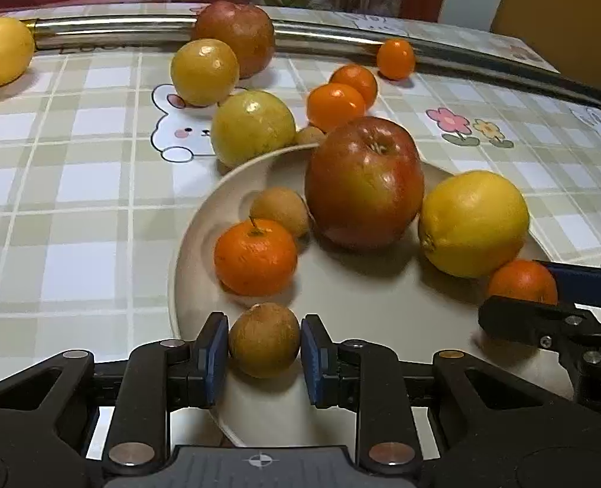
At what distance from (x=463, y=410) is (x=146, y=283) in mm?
146

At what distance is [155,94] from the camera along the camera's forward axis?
28.1 centimetres

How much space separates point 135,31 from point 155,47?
0.02 m

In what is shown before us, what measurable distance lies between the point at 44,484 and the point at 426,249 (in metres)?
0.18

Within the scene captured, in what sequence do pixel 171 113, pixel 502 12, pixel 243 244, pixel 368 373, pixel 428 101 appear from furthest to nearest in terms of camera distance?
pixel 502 12 > pixel 428 101 > pixel 171 113 > pixel 243 244 > pixel 368 373

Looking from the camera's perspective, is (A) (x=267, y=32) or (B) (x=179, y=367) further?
(A) (x=267, y=32)

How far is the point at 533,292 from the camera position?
0.543ft

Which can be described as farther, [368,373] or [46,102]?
[46,102]

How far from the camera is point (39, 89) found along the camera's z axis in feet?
0.87

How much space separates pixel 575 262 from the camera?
0.25 meters

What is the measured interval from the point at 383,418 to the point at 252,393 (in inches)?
3.41

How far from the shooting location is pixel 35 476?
0.05 meters

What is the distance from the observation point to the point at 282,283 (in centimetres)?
17.6

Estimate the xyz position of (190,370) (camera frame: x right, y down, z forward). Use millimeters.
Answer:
(-25, 30, 99)

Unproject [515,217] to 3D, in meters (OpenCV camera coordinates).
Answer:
(0.098, -0.011, 0.184)

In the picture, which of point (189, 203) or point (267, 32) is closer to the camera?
point (189, 203)

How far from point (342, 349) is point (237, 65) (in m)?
0.22

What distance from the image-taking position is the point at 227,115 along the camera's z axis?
0.717ft

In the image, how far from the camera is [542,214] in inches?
10.87

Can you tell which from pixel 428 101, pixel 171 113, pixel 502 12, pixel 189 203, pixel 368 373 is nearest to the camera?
pixel 368 373

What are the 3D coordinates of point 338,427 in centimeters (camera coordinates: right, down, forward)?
(1.5, 6.8, 15.3)

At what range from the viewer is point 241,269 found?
170 mm

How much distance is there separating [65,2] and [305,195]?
563 mm
